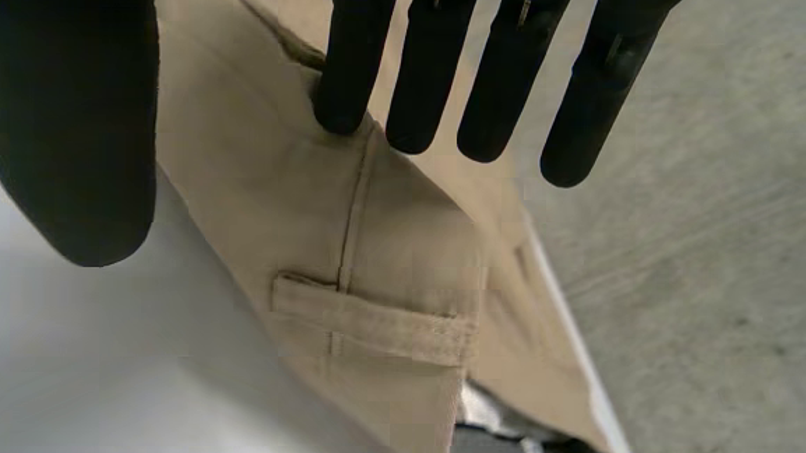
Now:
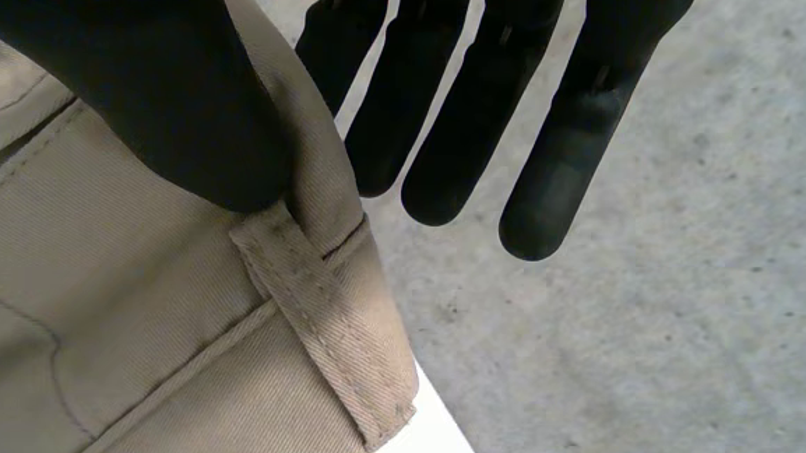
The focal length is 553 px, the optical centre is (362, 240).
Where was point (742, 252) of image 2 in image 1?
out of view
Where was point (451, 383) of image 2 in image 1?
out of view
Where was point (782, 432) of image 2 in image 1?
out of view
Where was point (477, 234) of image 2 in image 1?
[773, 370]
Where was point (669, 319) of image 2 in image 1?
out of view
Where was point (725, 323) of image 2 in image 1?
out of view
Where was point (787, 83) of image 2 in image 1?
out of view
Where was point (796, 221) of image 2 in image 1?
out of view
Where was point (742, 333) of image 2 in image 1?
out of view
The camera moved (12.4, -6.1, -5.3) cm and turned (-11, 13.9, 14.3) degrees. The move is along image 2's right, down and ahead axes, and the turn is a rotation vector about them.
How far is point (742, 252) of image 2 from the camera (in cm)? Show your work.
Match in image 1: out of view, so can't triangulate
Depth by eye ~ 55.0 cm
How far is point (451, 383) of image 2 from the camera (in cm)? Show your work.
Match in image 1: out of view, so can't triangulate
Depth by eye ~ 68.5 cm
